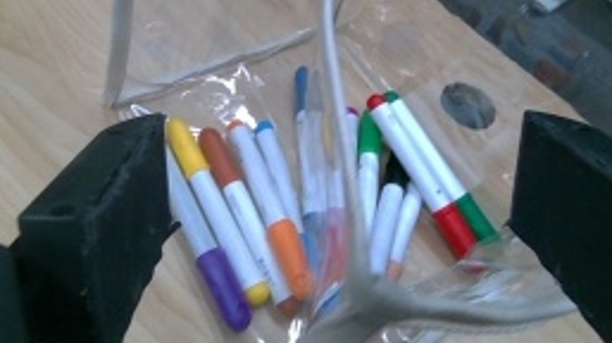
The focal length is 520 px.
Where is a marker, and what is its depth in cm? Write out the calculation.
Location: (191, 160)
Edge pixels: (171, 120), (263, 304)
Apparent size = √((263 − 171)² + (304 − 120)²) = 206 px
Physical size ≈ 13.2 cm
Distance = focal length × physical size / apparent size = 520 × 13.2 / 206 = 33.3 cm
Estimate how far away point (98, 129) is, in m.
0.35
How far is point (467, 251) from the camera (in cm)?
33.9
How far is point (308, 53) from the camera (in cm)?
43.6
